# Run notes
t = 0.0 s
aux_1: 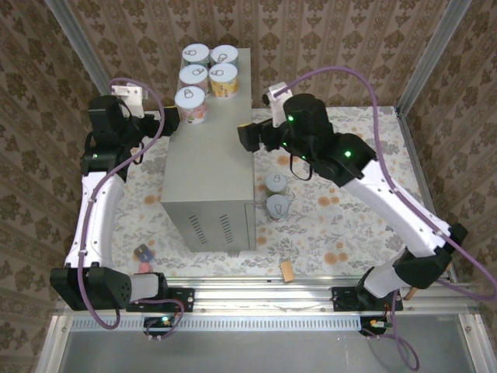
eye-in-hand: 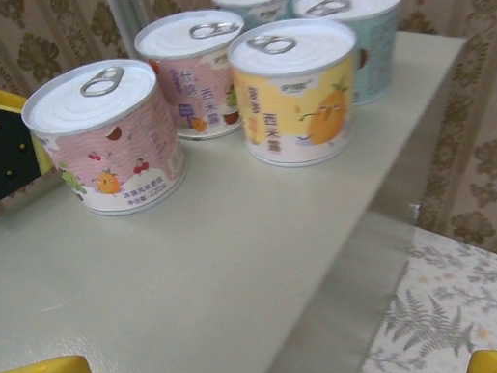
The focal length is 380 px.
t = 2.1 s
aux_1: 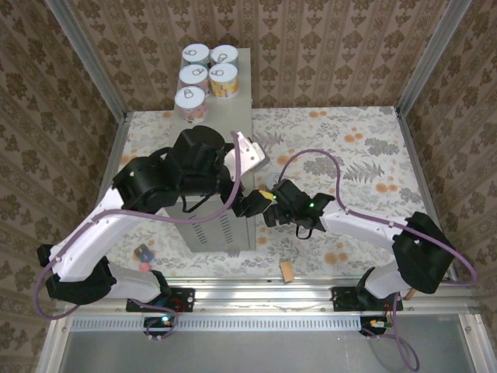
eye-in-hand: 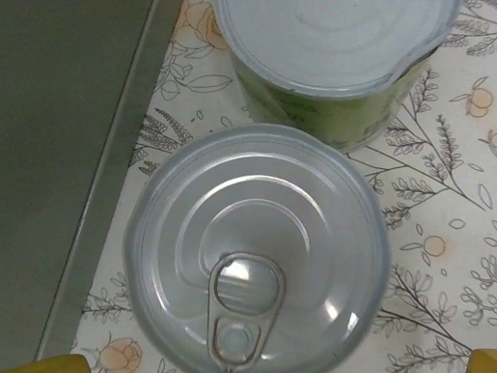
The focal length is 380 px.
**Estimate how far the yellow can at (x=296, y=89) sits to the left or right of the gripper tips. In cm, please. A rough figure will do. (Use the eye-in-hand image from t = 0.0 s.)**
Right: 1 centimetre

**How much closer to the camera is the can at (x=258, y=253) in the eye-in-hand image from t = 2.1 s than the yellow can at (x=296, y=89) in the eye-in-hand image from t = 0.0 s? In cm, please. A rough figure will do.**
10 centimetres

